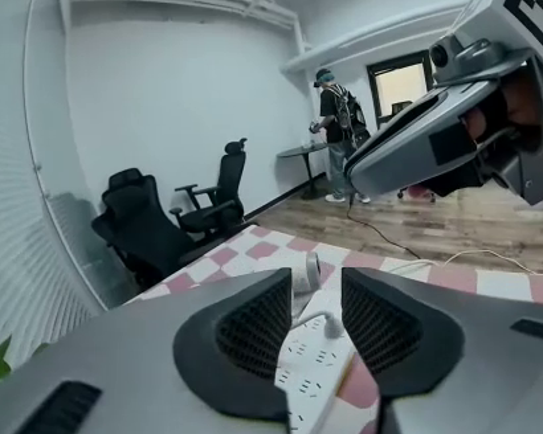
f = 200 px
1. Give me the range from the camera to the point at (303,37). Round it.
2.2m
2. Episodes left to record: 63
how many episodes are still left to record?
There are 63 episodes left to record.
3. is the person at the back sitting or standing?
Standing
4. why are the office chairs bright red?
They're not, they're black.
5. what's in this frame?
A gripper is over a white power strip on a pink and white checked tablecloth, with part of a robot arm at right and office chairs and a standing person in the background.
